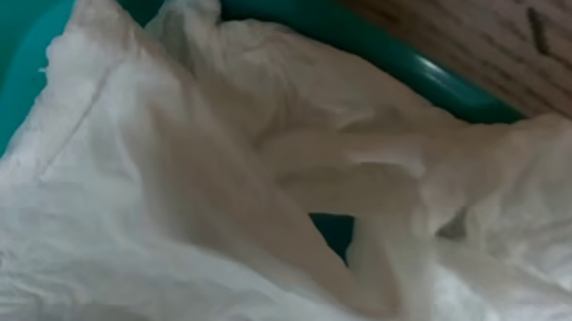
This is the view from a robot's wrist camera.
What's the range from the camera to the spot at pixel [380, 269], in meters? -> 0.10 m
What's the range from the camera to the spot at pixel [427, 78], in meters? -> 0.10 m
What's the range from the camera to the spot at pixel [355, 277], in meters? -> 0.10 m
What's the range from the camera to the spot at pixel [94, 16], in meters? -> 0.09 m
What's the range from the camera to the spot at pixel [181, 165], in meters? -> 0.09 m
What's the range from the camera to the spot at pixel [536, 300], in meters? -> 0.10 m
